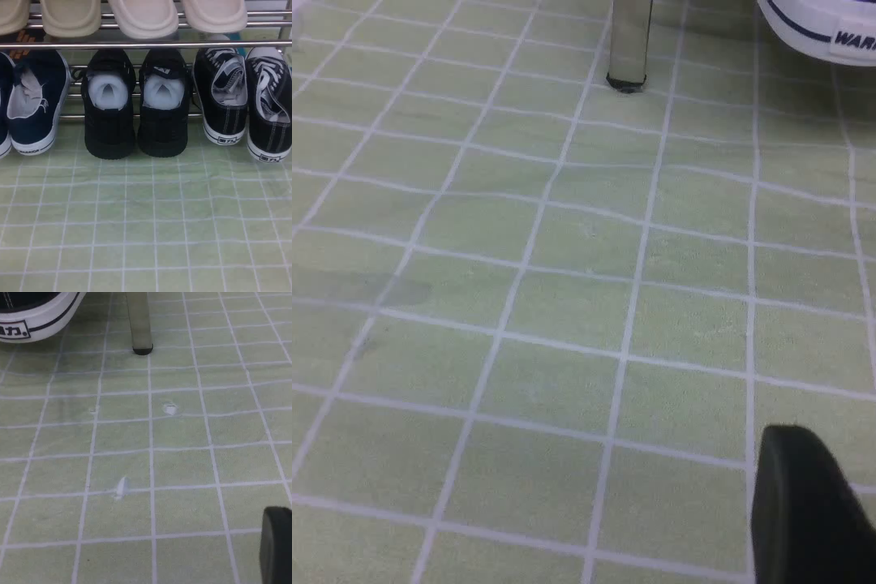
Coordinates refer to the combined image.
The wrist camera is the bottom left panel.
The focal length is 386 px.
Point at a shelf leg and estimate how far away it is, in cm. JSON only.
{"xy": [139, 324], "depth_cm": 38.1}
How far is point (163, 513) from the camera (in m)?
0.267
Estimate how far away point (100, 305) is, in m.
0.511
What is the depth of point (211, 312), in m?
0.474
